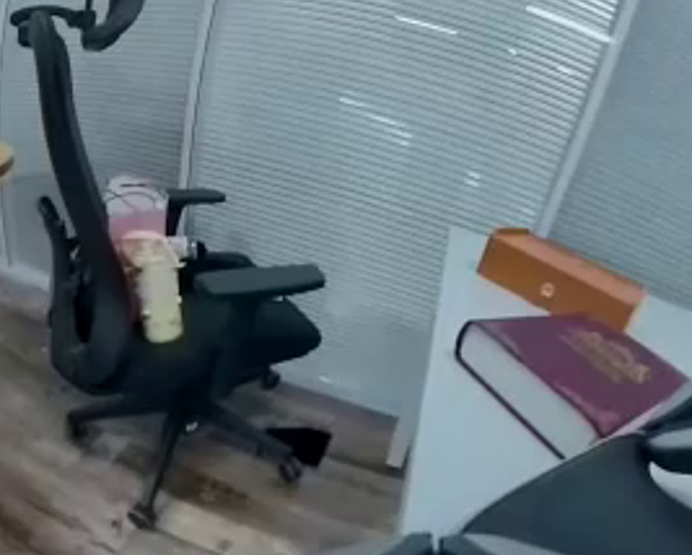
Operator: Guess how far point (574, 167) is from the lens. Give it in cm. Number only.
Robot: 92.7
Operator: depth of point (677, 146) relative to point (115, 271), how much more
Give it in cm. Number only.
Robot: 17.4
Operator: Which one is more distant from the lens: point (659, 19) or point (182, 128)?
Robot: point (182, 128)
